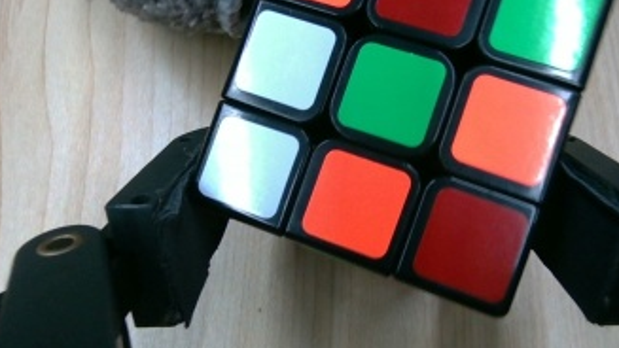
Can I get the width of the cube?
0.016 metres.
